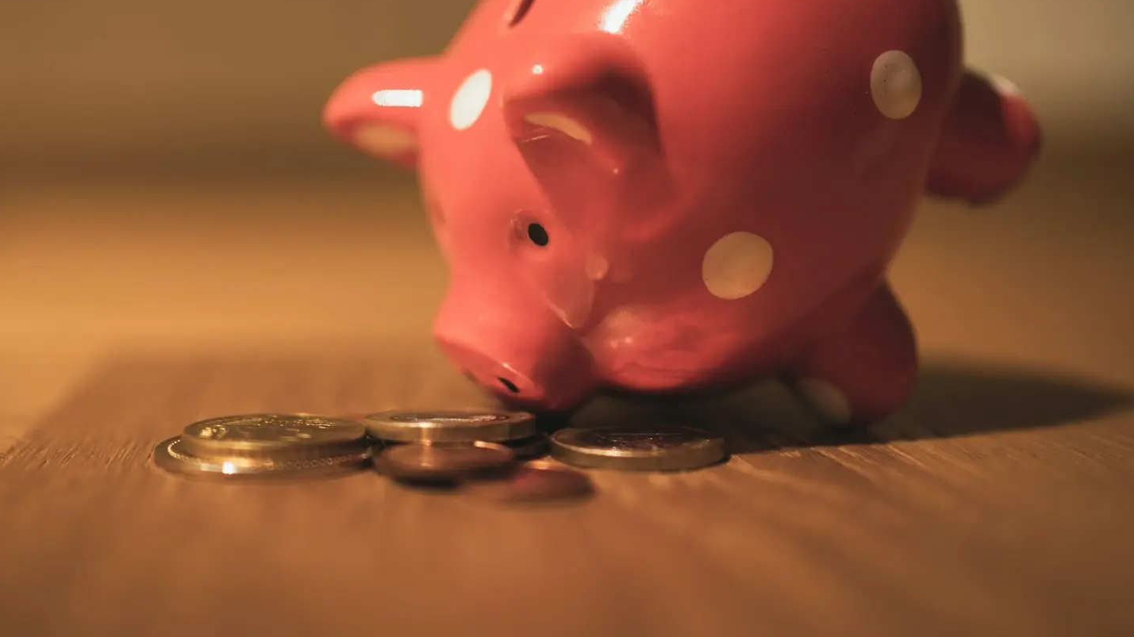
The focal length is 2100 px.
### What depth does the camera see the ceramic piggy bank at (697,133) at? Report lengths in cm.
24.6 cm.

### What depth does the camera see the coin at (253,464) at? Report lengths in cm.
24.1 cm.

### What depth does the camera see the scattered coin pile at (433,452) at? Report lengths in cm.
24.5 cm.

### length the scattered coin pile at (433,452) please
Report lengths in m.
0.066 m.

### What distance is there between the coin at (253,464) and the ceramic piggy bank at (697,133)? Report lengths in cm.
6.4 cm.

